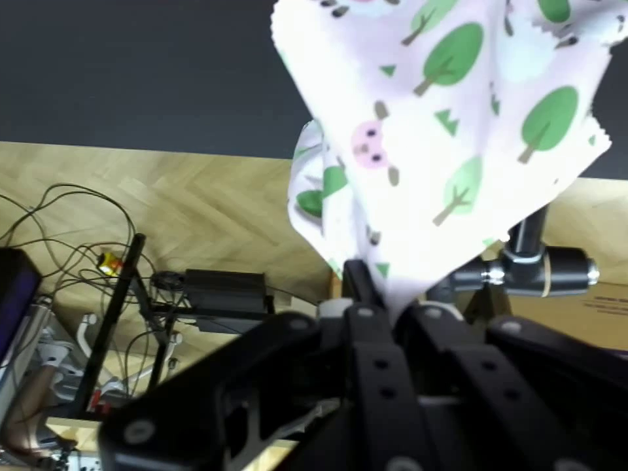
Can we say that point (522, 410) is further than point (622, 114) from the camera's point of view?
No

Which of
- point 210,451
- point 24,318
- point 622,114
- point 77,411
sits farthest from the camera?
point 24,318

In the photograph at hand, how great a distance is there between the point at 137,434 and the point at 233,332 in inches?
90.32

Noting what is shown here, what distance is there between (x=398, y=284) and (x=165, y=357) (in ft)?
8.162

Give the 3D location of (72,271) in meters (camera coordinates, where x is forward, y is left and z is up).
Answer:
(2.266, 1.175, -0.176)

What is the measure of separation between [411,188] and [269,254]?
192.9 centimetres

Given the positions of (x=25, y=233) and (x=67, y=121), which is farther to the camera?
(x=25, y=233)

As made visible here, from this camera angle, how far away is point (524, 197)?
14.4 cm

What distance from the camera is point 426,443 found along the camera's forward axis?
76 mm

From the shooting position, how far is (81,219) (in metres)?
1.960

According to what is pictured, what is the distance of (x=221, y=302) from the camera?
218.8 cm

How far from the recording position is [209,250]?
206.5 cm

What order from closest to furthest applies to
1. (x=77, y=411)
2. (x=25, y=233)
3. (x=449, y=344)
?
(x=449, y=344) → (x=77, y=411) → (x=25, y=233)

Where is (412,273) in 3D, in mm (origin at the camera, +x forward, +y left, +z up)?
(144, -29, -11)

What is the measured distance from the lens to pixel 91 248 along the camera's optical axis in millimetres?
2116

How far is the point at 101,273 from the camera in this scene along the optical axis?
7.056 feet

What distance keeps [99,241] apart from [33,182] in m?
0.377

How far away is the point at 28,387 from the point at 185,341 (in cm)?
83.8

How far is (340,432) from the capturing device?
8.8 centimetres

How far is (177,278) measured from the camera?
218.4 centimetres

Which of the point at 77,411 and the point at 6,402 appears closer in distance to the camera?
the point at 77,411

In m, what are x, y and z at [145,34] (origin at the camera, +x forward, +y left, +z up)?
(0.475, 0.170, 0.202)

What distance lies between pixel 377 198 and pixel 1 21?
513 mm
